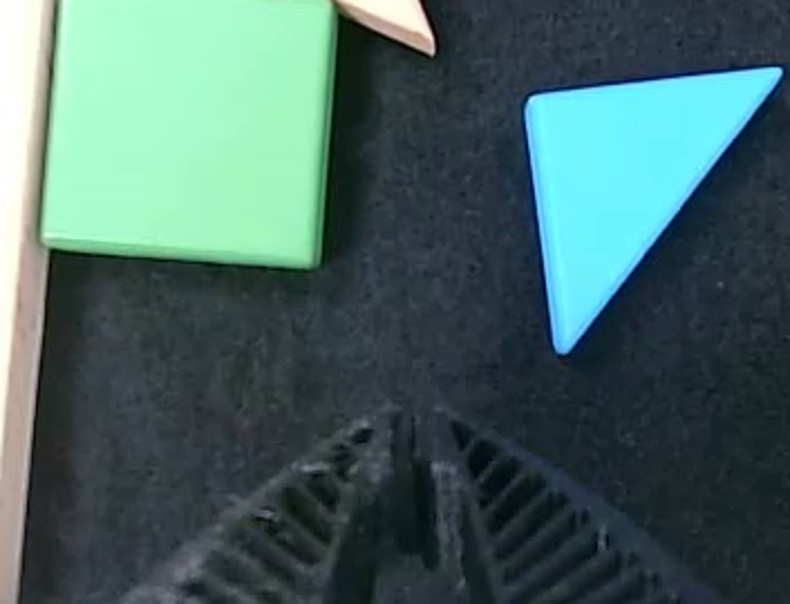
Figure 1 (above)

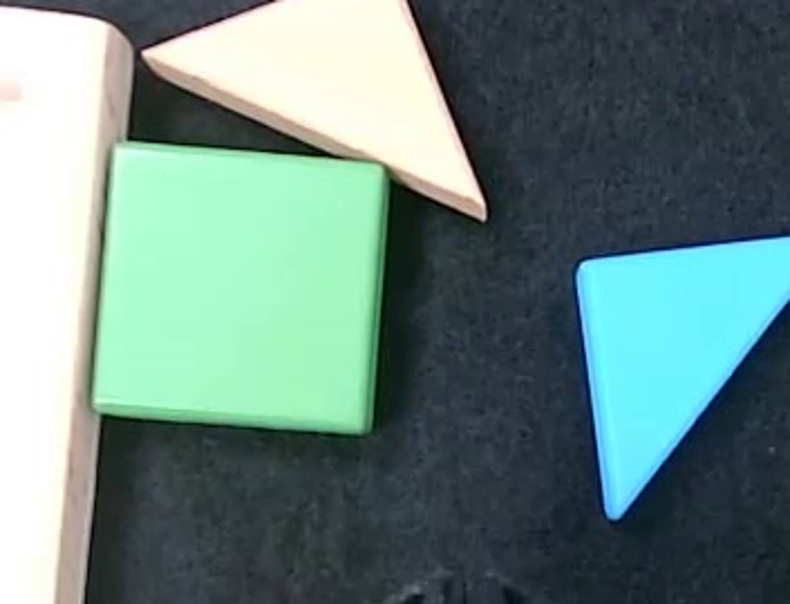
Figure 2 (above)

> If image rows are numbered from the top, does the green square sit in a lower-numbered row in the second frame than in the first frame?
no
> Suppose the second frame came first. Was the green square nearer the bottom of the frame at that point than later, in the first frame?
yes
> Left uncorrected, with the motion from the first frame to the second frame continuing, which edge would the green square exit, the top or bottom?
bottom
